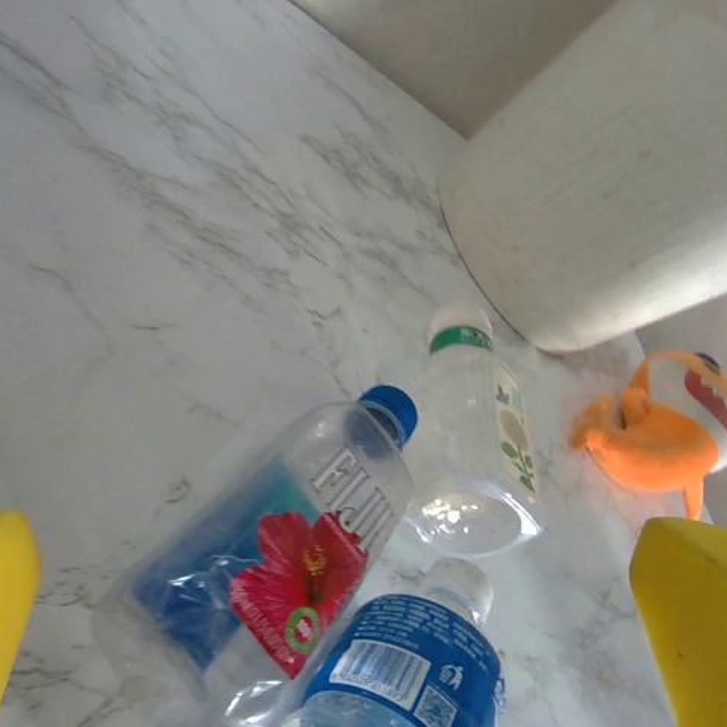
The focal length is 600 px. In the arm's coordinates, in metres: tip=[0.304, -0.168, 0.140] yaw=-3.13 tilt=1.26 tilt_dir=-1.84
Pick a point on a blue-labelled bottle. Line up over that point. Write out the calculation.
Blue-labelled bottle: at (412, 662)
Spot straight below the gripper: (42, 652)
Offset right in the picture ≈ 0.101 m
Offset up in the picture ≈ 0.004 m
Picture right, in the arm's axes = (cos(yaw), sin(yaw)) = (cos(-3.13), sin(-3.13)) = (-1.000, -0.012)
Picture up, in the arm's axes = (-sin(yaw), cos(yaw)) = (0.012, -1.000)
Move = offset right × picture right + offset up × picture up = 0.101 × (-1.000, -0.012) + 0.004 × (0.012, -1.000) = (-0.101, -0.005) m
Goal = tip + move = (0.304, -0.168) + (-0.101, -0.005) = (0.203, -0.173) m
Distance to move = √((-0.101)² + (-0.005)²) = 0.101 m
Already lined up (within 0.02 m)? 0.101 ≥ 0.02, so no
